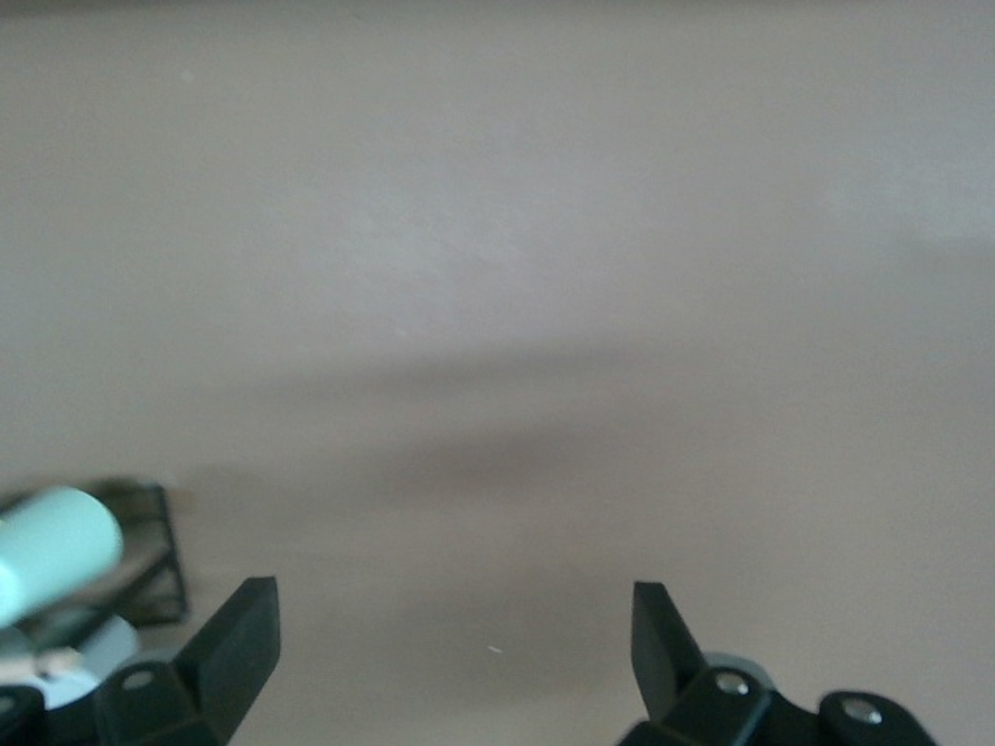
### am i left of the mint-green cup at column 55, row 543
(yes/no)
no

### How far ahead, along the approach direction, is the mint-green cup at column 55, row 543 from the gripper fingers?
approximately 10 inches

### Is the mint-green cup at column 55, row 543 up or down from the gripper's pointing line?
down

